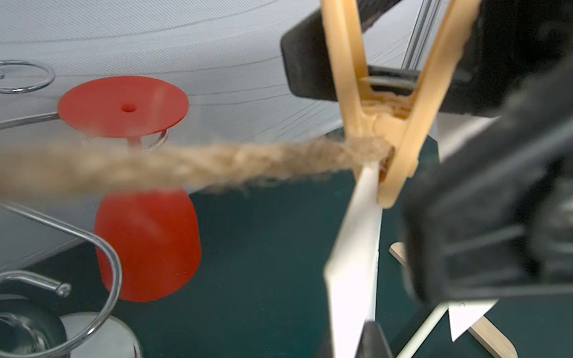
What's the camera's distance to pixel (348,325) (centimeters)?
7.9 cm
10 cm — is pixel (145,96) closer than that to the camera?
No
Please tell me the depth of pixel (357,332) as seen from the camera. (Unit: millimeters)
81 mm
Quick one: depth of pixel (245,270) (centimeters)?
50.6 cm
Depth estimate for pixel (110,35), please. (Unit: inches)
14.4 in
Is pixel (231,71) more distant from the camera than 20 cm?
Yes
